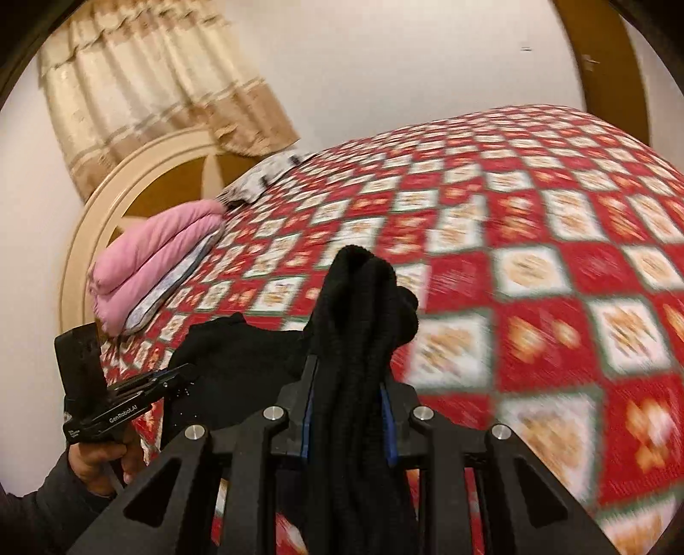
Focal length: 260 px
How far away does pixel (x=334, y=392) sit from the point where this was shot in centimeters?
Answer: 9.8 cm.
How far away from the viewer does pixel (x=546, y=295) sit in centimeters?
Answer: 20.5 cm.
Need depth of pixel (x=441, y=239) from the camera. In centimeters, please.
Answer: 35.5 cm.
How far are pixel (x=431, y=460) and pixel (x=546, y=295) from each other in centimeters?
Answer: 23.6 cm.
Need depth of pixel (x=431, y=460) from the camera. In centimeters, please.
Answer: 5.7 cm.
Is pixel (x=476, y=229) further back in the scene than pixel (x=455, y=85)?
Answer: No.
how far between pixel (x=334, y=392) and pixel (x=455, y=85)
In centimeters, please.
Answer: 224.8 cm.
